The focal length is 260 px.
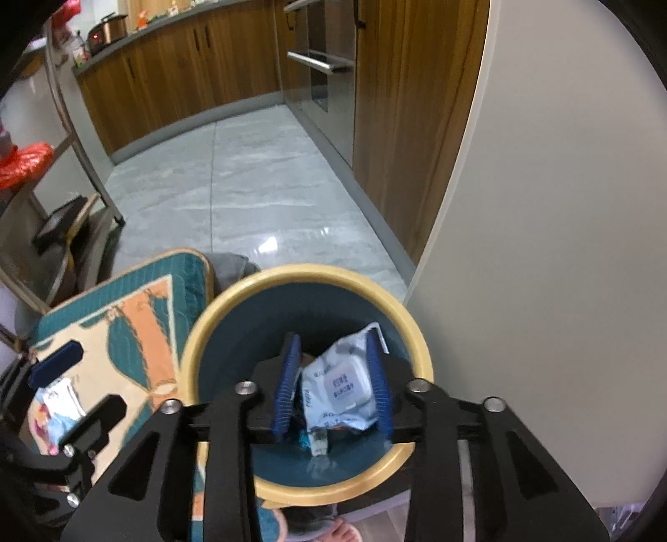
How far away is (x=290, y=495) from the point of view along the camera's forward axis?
0.531ft

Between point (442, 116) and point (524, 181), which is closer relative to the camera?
point (524, 181)

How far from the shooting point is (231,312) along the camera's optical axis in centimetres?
28.5

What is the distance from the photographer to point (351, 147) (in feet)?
2.027

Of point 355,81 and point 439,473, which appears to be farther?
point 355,81

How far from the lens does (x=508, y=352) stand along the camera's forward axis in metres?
0.163

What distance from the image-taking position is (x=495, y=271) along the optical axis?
162 mm

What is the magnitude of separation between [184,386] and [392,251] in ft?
1.716

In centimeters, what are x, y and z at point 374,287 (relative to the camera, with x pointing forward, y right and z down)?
(28.2, 4.3, 1.2)

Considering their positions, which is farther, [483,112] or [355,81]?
[355,81]

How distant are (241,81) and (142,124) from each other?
66.6 centimetres

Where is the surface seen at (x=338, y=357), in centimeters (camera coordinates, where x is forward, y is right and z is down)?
(35.8, 0.4, 11.8)

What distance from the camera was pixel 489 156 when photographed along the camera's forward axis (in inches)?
5.16

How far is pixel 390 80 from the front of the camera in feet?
1.128

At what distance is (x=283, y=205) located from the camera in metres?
0.762

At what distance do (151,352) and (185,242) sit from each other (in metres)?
0.522

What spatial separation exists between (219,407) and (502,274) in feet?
0.598
